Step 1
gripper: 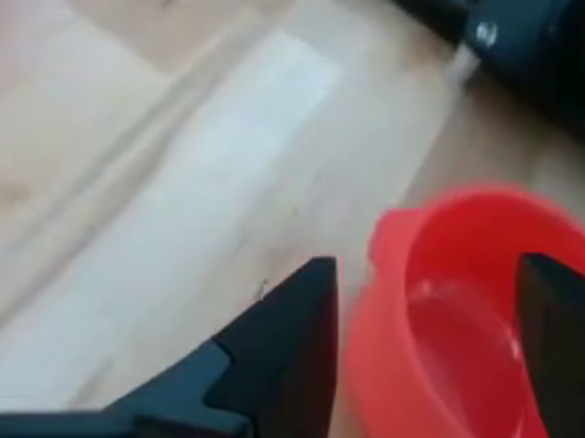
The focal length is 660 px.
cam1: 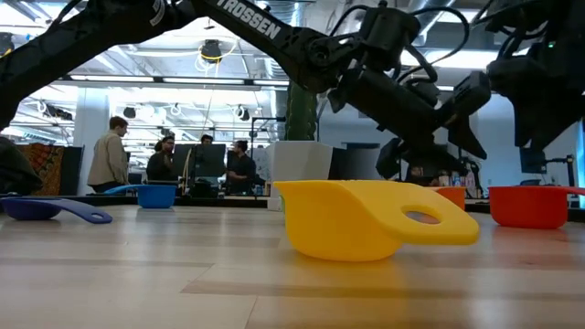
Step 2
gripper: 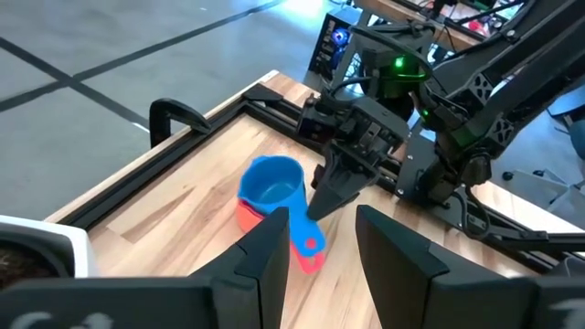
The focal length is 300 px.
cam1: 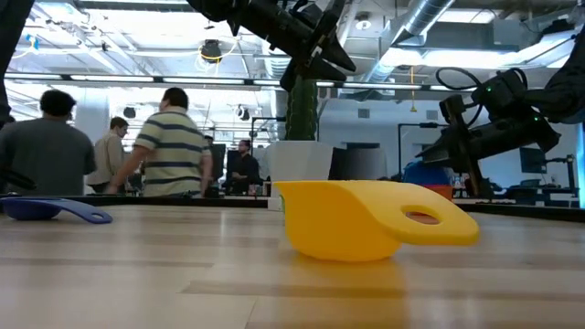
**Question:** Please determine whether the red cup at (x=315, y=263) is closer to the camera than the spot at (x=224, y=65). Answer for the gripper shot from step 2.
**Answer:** Yep

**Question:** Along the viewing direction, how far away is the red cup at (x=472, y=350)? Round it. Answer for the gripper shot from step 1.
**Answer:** 20 centimetres

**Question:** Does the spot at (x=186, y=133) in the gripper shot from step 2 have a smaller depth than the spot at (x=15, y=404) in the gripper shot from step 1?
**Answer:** Nope

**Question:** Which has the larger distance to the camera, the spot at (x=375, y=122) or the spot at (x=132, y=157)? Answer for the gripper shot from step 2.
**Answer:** The spot at (x=132, y=157)

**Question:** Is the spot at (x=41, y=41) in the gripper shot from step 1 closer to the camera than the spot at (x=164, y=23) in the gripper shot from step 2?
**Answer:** Yep

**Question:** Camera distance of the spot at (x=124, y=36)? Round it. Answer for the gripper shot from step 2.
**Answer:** 223 centimetres

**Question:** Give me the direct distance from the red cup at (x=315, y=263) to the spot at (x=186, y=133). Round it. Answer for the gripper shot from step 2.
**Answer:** 27 centimetres

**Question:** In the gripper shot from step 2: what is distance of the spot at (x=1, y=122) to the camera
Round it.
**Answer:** 135 centimetres

